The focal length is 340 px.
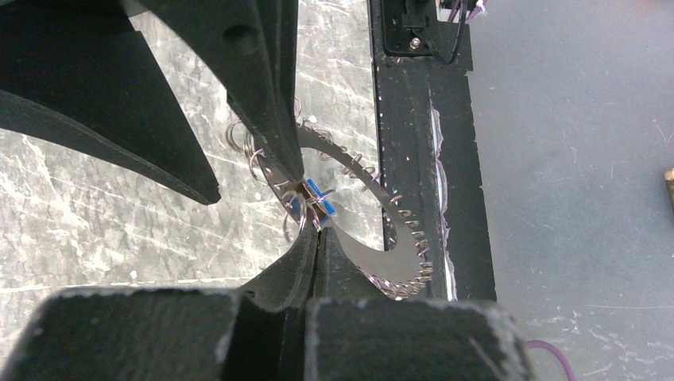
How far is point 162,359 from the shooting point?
3.0cm

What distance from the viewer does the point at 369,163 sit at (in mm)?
389

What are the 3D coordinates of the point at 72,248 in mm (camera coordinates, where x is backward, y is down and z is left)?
(-334, 55, 259)

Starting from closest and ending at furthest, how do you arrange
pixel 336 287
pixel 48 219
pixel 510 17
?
1. pixel 336 287
2. pixel 48 219
3. pixel 510 17

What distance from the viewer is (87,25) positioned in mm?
105

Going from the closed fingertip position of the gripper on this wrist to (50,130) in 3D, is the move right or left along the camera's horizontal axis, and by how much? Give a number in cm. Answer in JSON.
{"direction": "left", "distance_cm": 7.2}

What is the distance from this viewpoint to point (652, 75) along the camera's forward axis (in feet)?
1.505

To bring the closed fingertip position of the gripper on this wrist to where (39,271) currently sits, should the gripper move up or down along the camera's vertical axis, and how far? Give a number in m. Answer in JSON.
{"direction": "down", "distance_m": 0.058}

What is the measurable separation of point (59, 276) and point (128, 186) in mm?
105

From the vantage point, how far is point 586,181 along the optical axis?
416mm

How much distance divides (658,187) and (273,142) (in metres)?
0.528

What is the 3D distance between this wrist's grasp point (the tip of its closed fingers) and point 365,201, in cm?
23.4

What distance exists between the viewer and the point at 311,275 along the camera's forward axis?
0.299 feet

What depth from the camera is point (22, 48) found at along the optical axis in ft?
0.270

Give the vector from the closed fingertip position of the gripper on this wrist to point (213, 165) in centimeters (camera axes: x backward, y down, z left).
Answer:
(-21.7, -4.6, 12.5)

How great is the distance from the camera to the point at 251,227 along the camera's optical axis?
1.178ft

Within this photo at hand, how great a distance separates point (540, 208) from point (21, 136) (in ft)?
1.868

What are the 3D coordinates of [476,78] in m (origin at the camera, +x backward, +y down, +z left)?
(-0.422, -0.142, -0.174)

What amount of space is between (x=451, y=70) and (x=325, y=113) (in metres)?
0.167

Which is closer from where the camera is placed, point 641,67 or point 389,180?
point 389,180

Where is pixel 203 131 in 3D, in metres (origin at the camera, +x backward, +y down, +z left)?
(-0.372, -0.067, 0.144)

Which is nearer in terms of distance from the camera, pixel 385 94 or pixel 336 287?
pixel 336 287

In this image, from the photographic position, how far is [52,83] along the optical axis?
87 millimetres

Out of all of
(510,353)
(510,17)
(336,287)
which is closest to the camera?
(510,353)

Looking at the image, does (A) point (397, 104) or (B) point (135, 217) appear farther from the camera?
(A) point (397, 104)

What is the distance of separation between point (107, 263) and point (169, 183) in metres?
0.273

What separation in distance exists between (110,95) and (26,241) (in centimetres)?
33.1
